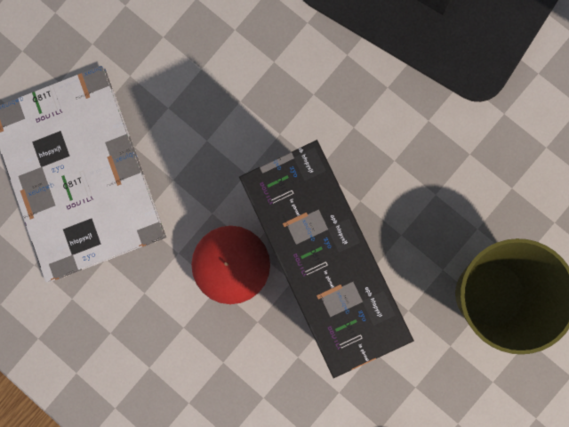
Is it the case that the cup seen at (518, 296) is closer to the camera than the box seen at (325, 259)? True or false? False.
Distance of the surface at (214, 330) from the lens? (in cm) Estimated at 78.2 cm.
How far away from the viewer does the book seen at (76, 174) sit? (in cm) Around 78.5 cm.
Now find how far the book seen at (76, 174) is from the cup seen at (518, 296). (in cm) About 42.4 cm.
